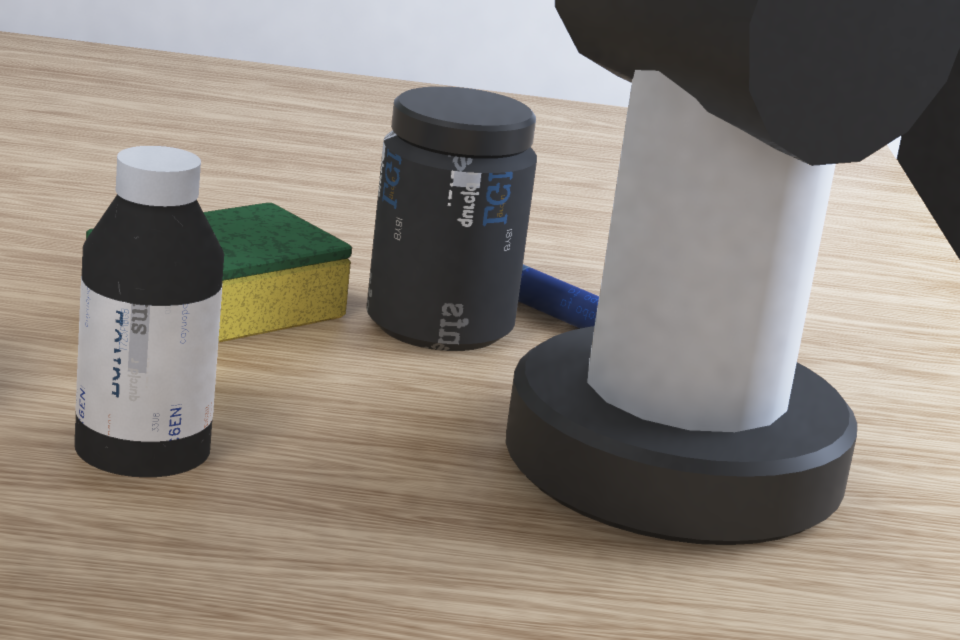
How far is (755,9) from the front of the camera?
62.0 cm

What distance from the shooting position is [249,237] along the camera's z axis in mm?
853

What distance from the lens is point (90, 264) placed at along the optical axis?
2.238 feet

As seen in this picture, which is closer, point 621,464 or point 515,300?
point 621,464

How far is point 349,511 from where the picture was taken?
0.698 meters

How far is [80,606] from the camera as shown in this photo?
24.24 inches

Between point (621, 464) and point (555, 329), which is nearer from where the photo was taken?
point (621, 464)

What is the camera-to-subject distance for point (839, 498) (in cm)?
73.7

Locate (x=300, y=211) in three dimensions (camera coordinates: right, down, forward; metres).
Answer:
(-0.095, -0.058, 1.003)

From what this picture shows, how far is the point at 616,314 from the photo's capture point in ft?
2.365

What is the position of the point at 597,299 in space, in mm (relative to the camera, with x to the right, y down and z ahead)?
(55, -10, 884)

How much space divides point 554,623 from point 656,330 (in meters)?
0.126

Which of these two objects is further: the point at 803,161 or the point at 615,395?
the point at 615,395

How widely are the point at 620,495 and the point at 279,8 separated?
0.651m

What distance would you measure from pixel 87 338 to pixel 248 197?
0.330 metres

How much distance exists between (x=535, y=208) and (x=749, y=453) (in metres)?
0.375

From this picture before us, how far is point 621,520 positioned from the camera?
2.312 ft

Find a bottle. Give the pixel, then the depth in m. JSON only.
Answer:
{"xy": [149, 321], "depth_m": 0.680}
